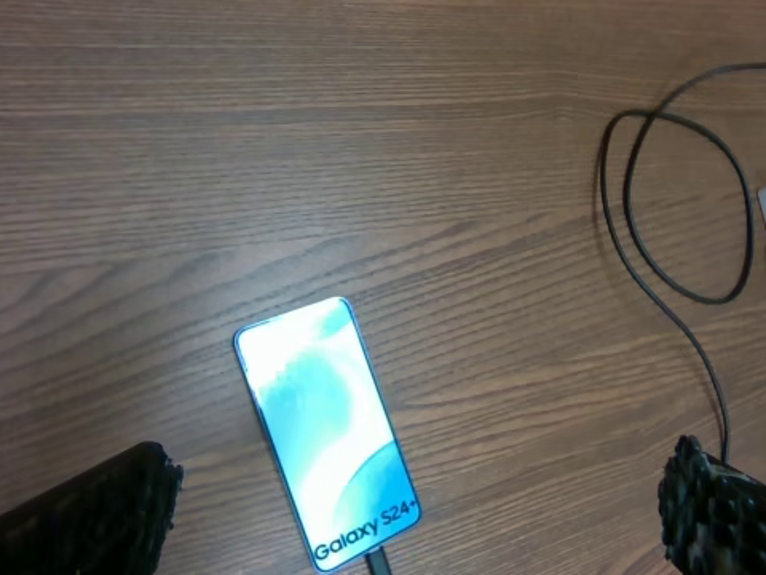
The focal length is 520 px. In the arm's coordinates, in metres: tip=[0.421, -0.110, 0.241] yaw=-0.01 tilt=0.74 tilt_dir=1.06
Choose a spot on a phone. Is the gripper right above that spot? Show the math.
Phone: at (302, 352)
Where the gripper would land: (261, 408)
Error right in the image ≈ 0.023 m
Error up in the image ≈ 0.034 m
Image right, in the arm's axes = (cos(yaw), sin(yaw)) = (cos(-0.01), sin(-0.01)) = (1.000, -0.010)
Image up, in the arm's axes = (-sin(yaw), cos(yaw)) = (0.010, 1.000)
Move = error right × image right + error up × image up = 0.023 × (1.000, -0.010) + 0.034 × (0.010, 1.000) = (0.023, 0.034) m
Goal = tip + move = (0.421, -0.110) + (0.023, 0.034) = (0.444, -0.076) m
Length of the move = √(0.023² + 0.034²) = 0.041 m
Lined up (within 0.02 m)? 0.041 ≥ 0.02, so no
